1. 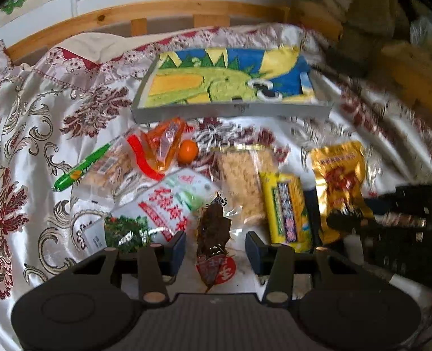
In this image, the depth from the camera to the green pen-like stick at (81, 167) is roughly 25.4 cm.
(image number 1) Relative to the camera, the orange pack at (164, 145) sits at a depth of 26.6 cm.
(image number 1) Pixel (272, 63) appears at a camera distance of 46.0 cm.
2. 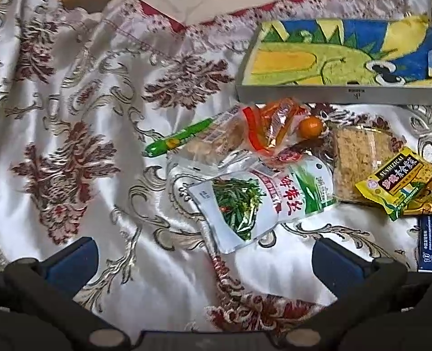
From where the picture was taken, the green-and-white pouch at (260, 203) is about 33.2 cm away.
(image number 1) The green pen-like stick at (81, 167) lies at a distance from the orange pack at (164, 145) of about 12.5 cm.
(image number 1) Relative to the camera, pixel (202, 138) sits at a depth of 32.2 cm.
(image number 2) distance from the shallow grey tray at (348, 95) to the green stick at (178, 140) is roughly 25.3 cm
